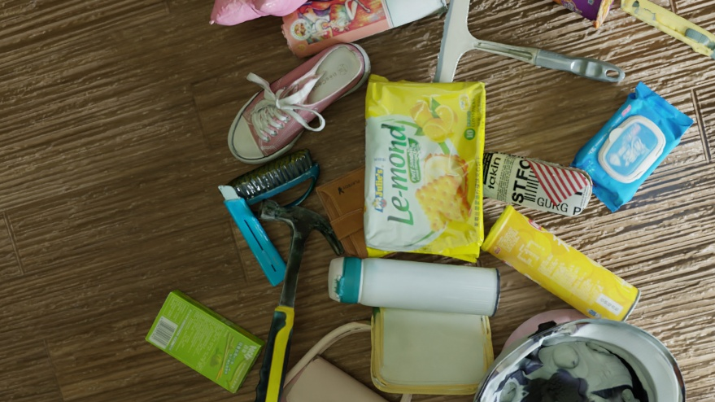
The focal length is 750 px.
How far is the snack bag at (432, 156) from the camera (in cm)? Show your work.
Opposite edges: (425, 83), (423, 253)
Real size across the line of sight ≈ 22.5 cm
Apparent size = √((425 - 423)² + (253 - 83)²) = 170 px
Depth = focal length · real size / apparent size = 750 · 22.5 / 170 = 99.3 cm
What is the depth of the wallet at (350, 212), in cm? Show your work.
Opposite edges: (352, 171), (381, 256)
Real size across the line of sight ≈ 12.6 cm
Apparent size = √((381 - 352)² + (256 - 171)²) = 90 px
Depth = focal length · real size / apparent size = 750 · 12.6 / 90 = 105.0 cm
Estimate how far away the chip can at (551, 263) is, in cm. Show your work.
Opposite edges: (492, 225), (628, 314)
Real size across the line of sight ≈ 21.9 cm
Apparent size = √((628 - 492)² + (314 - 225)²) = 163 px
Depth = focal length · real size / apparent size = 750 · 21.9 / 163 = 100.8 cm
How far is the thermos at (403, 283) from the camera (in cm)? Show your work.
Opposite edges: (328, 278), (500, 293)
Real size across the line of sight ≈ 22.9 cm
Apparent size = √((500 - 328)² + (293 - 278)²) = 173 px
Depth = focal length · real size / apparent size = 750 · 22.9 / 173 = 99.3 cm
